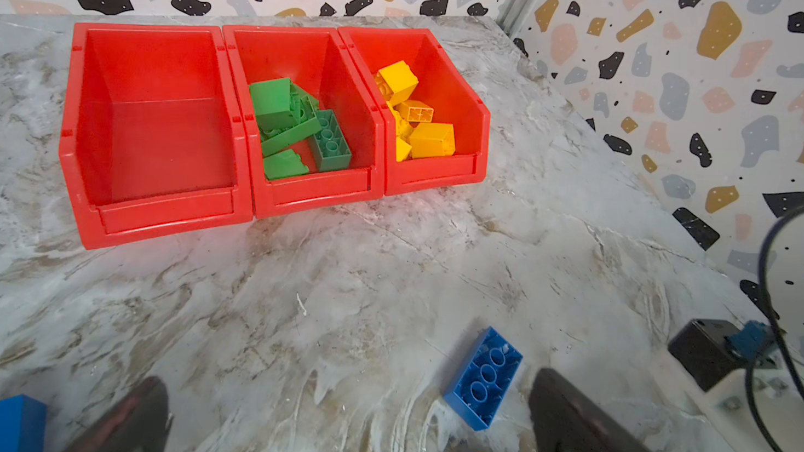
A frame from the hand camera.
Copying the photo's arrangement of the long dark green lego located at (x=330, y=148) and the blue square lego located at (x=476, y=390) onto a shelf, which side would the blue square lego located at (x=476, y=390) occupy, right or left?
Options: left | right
right
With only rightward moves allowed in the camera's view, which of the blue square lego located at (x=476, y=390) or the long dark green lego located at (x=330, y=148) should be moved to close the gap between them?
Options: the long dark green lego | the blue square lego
the long dark green lego
